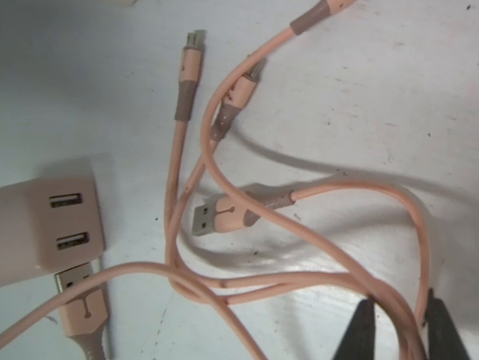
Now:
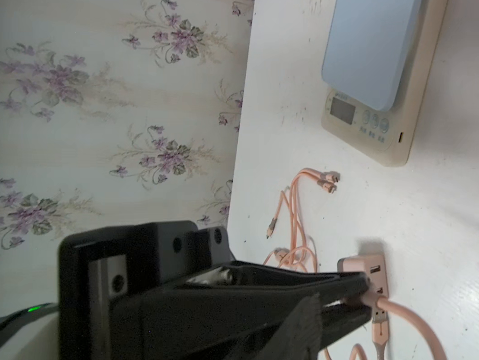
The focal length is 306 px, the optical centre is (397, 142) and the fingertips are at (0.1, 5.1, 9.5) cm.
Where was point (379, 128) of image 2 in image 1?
out of view
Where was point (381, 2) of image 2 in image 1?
out of view
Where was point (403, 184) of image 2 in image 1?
[134, 39]
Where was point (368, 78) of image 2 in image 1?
out of view
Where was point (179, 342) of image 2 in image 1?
out of view
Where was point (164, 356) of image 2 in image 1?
out of view
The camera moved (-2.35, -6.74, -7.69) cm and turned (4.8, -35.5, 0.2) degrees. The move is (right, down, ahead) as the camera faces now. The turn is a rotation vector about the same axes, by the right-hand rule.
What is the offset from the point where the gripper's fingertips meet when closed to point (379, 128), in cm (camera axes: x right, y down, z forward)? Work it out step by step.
Same point in image 1: out of view, so can't triangulate
Depth ≈ 27.9 cm
Right of the camera = (x - centre x) × depth / focal length = (379 - 397) × 27.9 / 306 = -1.6 cm
Down from the camera = (y - centre y) × depth / focal length = (128 - 142) × 27.9 / 306 = -1.3 cm
From the fingertips = (right, down, depth) - fingertips = (-1.6, -1.3, 27.9) - (0.1, 5.1, 9.5) = (-1.7, -6.4, 18.4) cm
Is that point where the fingertips would close? no
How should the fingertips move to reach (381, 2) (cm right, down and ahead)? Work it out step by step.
Same point in image 1: out of view, so can't triangulate
Depth ≈ 26.4 cm
Right of the camera ≈ -1.4 cm
Down from the camera ≈ -11.3 cm
From the fingertips = (right, down, depth) - fingertips = (-1.4, -11.3, 26.4) - (0.1, 5.1, 9.5) = (-1.5, -16.4, 16.9) cm
Is that point where the fingertips would close? no
